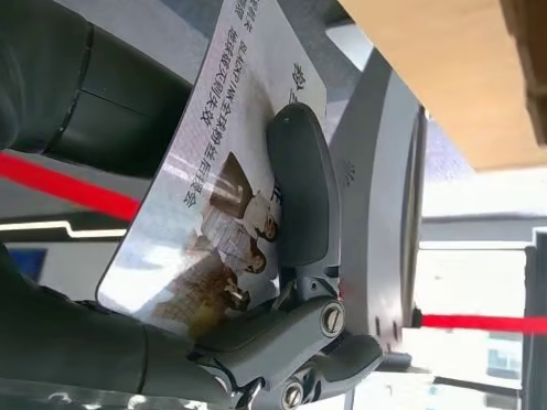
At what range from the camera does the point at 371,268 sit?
4.189ft

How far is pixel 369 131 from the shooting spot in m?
1.406

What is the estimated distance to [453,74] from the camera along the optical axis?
0.417m

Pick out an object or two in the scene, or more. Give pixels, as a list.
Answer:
- ID card (206, 175)

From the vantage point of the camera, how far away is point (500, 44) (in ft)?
1.212

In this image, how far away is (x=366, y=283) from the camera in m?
1.248

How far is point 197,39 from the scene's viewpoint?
1.883 m

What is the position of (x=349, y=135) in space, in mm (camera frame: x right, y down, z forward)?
(232, -212, 1448)

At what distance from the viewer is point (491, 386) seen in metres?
3.221

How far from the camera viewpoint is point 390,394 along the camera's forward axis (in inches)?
141.63
